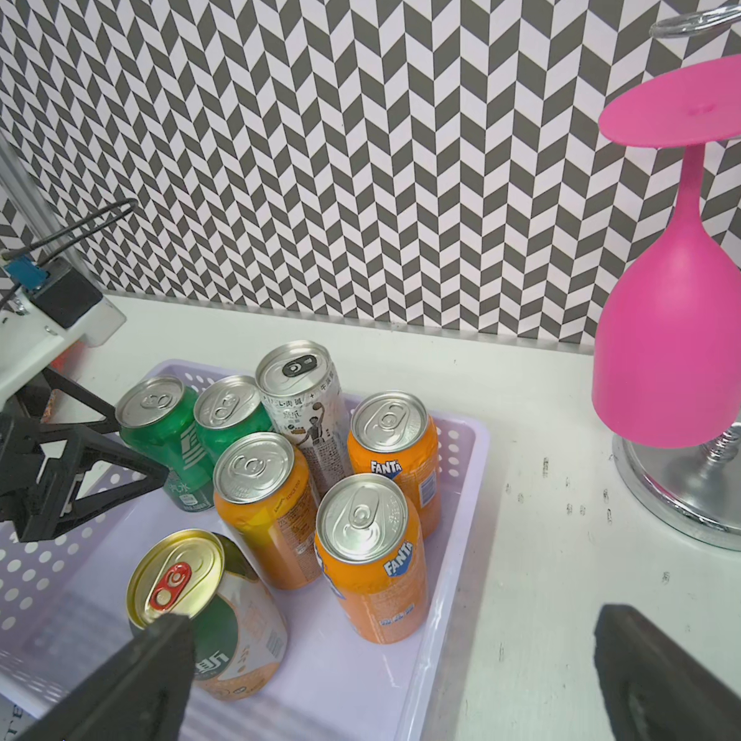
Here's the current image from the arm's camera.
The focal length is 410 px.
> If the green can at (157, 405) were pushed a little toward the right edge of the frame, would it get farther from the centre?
no
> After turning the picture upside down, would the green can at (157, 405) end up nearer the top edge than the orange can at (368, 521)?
no
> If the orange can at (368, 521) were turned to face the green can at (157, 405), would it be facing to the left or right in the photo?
left
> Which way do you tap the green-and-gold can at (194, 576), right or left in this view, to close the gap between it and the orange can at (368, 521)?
right
